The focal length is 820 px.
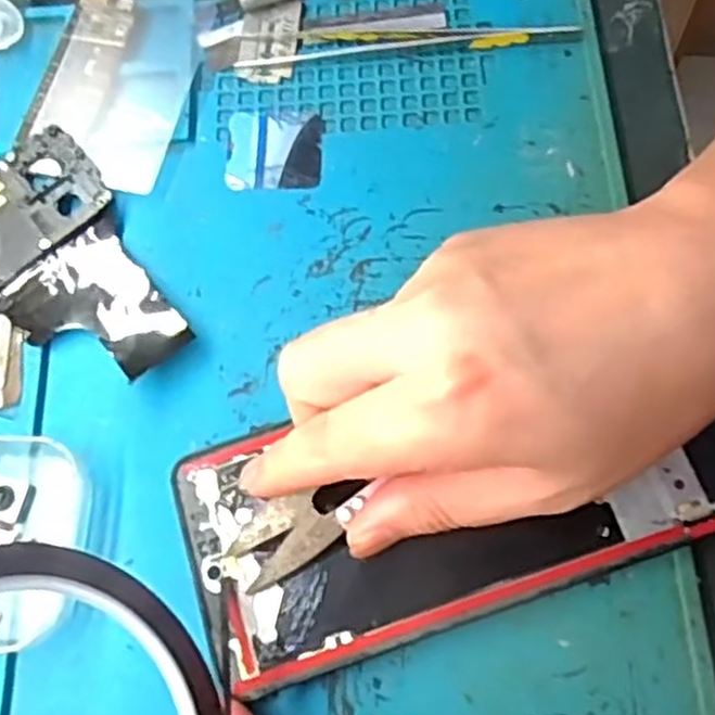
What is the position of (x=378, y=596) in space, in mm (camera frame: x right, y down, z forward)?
(6, 71, 249)

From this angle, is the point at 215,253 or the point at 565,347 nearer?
the point at 565,347

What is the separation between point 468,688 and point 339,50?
0.233 meters

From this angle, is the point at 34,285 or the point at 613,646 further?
the point at 34,285

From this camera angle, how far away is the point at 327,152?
0.306 m

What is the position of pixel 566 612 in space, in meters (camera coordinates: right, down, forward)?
(0.063, 0.076, 0.249)

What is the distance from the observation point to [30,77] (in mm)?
330

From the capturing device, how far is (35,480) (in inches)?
10.65

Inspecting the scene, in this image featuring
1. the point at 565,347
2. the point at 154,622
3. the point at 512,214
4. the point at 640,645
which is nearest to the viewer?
the point at 565,347

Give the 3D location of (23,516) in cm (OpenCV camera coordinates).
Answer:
(-10.6, 5.0, 26.7)

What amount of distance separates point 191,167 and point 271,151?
0.102 feet

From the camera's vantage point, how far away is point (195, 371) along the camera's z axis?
0.282 metres

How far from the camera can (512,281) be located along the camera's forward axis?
20.2 cm

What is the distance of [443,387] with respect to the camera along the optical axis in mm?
191

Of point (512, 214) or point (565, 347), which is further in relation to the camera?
point (512, 214)

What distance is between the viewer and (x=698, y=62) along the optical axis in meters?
1.188

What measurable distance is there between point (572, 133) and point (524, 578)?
161mm

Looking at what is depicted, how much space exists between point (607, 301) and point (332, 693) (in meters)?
0.141

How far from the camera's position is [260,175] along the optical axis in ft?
0.998

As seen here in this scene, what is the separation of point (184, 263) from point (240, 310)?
0.028 meters

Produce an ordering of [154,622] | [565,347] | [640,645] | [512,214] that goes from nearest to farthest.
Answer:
[565,347]
[154,622]
[640,645]
[512,214]

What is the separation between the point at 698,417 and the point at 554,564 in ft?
0.220

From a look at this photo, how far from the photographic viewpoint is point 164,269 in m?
0.295
